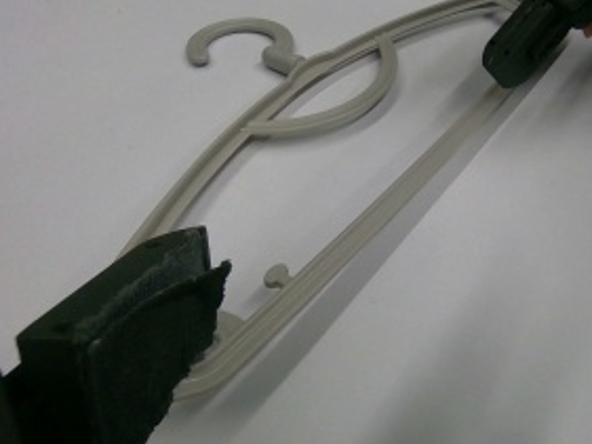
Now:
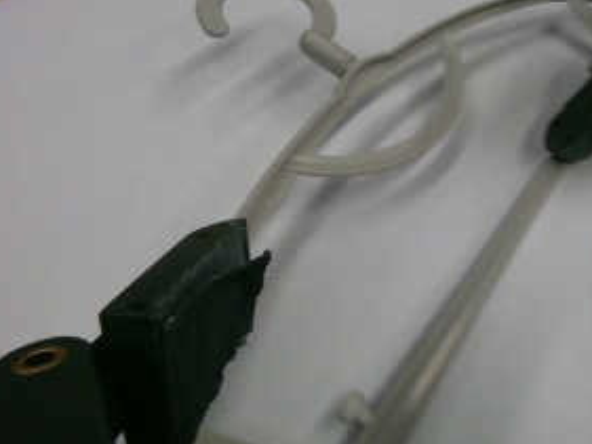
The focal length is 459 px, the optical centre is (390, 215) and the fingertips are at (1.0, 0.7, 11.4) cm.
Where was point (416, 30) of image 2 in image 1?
[356, 35]
